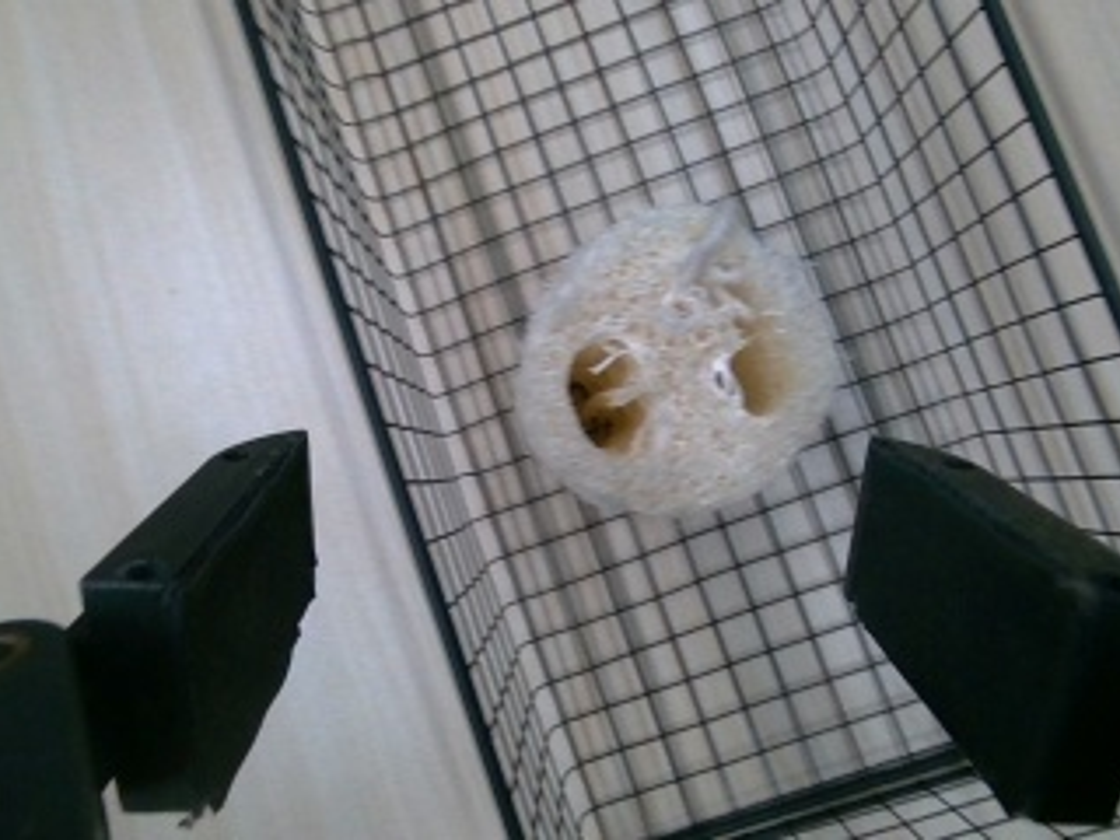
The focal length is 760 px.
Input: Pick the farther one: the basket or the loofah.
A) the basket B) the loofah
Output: A
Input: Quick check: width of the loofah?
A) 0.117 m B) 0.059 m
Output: B
